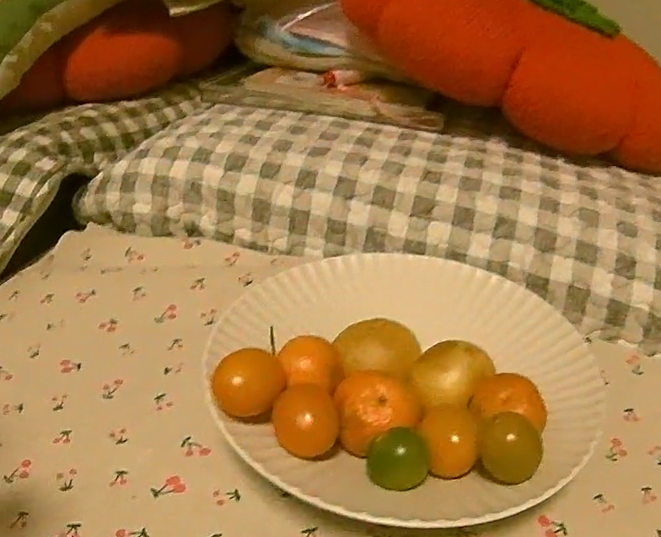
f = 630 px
<question>Tell me the distance from the viewpoint to the white plate at column 561, row 327. Measure in centimetres.</question>
<answer>approximately 34.6 centimeters</answer>
<question>Please estimate how far the white plate at column 561, row 327 lies from the spot at pixel column 431, row 466. Measure in centimetres.</question>
<answer>approximately 13.1 centimeters</answer>
<question>Check whether the distance from the camera to the spot at pixel column 639, row 11 exceeds 80 centimeters. Yes or no?</question>
<answer>yes</answer>
<question>So is the spot at pixel column 650, row 373 further from the camera than 51 centimeters, would you say? Yes or no?</question>
<answer>no</answer>
<question>From the camera's point of view, is the spot at pixel column 315, row 125 or the spot at pixel column 110, row 310 farther away?</question>
<answer>the spot at pixel column 315, row 125</answer>
<question>Report the depth value at the spot at pixel column 431, row 466. Measure in centimetres.</question>
<answer>approximately 26.6 centimeters</answer>
<question>Camera distance of the spot at pixel column 92, row 290, in centimetres?</question>
<answer>approximately 43.4 centimeters</answer>
